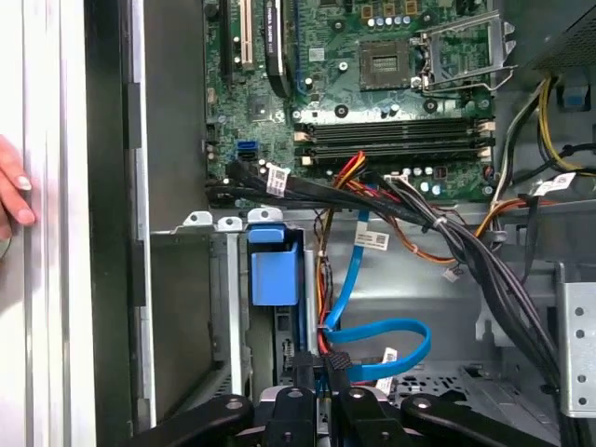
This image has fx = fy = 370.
- the spot at pixel column 76, row 174 distance from viewpoint (inches): 14.4
- the spot at pixel column 239, row 260 distance from viewpoint (inches): 7.5
- the spot at pixel column 83, row 281 distance from viewpoint (inches): 14.3
- the spot at pixel column 296, row 191 distance from viewpoint (inches): 9.9
